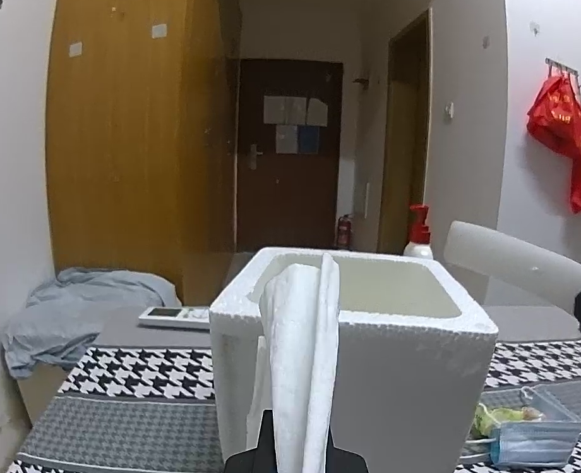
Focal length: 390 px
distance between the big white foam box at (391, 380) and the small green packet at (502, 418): 0.20 metres
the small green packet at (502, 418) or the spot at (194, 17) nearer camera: the small green packet at (502, 418)
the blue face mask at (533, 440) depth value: 0.27 metres
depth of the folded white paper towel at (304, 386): 0.09 metres
